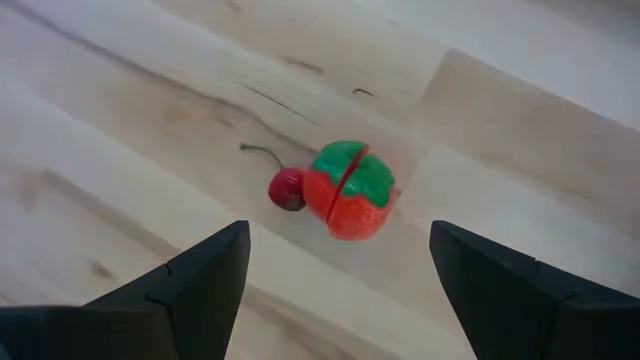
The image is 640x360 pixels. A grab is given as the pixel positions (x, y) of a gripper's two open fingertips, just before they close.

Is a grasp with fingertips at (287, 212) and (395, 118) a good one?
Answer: Yes

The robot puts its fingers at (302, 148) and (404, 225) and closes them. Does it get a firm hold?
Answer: Yes

